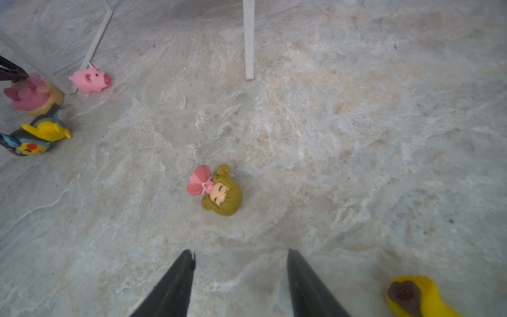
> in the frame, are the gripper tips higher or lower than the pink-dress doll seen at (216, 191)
Lower.
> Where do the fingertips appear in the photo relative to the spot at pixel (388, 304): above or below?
Above.
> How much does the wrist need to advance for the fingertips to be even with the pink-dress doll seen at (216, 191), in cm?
8.1 centimetres.
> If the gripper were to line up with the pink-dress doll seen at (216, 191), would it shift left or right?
Left.
